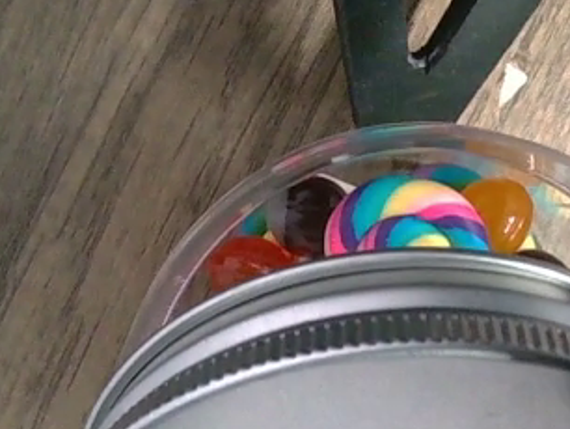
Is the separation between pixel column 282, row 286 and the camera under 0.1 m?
yes
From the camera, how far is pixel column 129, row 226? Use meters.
0.150
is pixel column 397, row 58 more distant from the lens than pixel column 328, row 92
no
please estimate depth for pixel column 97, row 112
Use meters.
0.150
